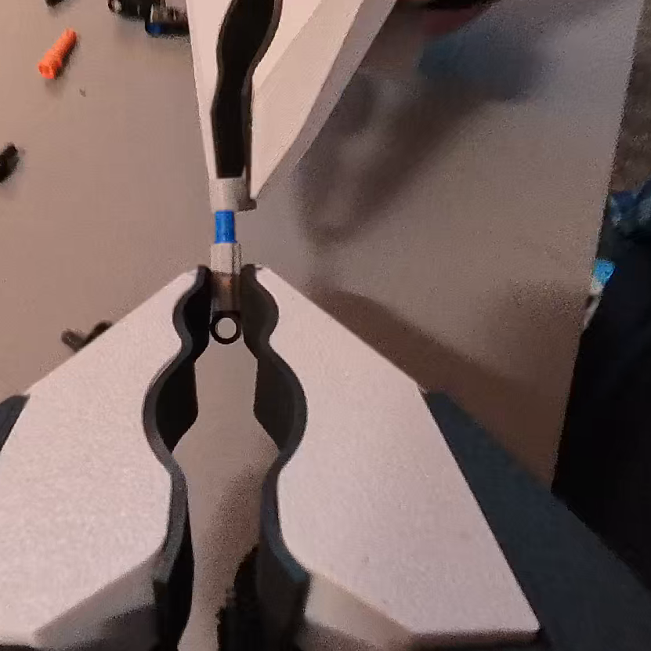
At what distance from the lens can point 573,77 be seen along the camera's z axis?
272mm

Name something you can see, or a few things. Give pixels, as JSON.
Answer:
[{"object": "small grey connector", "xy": [226, 258]}]

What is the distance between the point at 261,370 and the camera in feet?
0.336

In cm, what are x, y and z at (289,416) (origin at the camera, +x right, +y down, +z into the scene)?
(-0.7, 1.4, 9.7)

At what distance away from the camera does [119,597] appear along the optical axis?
0.209ft

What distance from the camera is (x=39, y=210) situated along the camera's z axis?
218mm

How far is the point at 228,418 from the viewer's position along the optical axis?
0.646ft

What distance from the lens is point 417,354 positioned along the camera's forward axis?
0.215 metres

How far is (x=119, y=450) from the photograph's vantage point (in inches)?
3.19

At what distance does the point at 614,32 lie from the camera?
284mm

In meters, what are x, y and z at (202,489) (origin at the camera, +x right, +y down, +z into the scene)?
(-0.039, 0.050, 0.187)
